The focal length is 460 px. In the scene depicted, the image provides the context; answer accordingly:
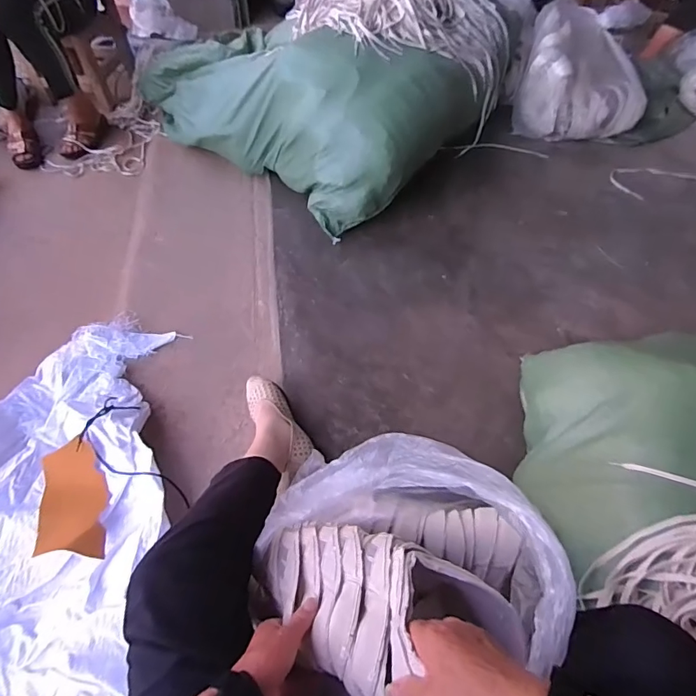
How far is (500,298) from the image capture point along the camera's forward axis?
1.230 metres

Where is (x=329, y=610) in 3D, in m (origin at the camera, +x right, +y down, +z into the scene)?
(-0.021, 0.294, 0.519)

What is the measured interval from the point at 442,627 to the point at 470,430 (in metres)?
0.657

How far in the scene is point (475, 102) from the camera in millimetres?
1405

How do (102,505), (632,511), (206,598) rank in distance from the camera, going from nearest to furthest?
(206,598)
(632,511)
(102,505)

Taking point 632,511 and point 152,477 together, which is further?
point 152,477

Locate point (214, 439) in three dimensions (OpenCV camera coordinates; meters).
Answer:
(-0.284, 0.195, 0.987)

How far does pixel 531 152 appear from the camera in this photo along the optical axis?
1.638 meters

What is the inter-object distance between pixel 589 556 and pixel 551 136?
154.9cm

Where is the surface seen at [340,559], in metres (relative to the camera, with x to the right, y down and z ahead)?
(-0.010, 0.262, 0.572)

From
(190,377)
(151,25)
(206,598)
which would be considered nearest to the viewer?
(206,598)

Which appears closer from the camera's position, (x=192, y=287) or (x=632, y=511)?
(x=632, y=511)

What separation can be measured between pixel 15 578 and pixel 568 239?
5.101 feet

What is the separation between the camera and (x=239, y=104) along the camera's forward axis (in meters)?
1.293

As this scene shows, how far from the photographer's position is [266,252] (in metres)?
1.318

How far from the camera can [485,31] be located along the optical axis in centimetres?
138.6

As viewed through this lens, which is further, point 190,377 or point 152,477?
point 190,377

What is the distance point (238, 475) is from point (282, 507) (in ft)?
0.385

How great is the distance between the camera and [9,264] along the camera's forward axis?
129.0 cm

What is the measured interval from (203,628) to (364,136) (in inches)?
41.79

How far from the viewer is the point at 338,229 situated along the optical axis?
51.82 inches

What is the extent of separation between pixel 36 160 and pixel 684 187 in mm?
2212

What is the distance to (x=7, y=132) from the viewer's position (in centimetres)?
160.7
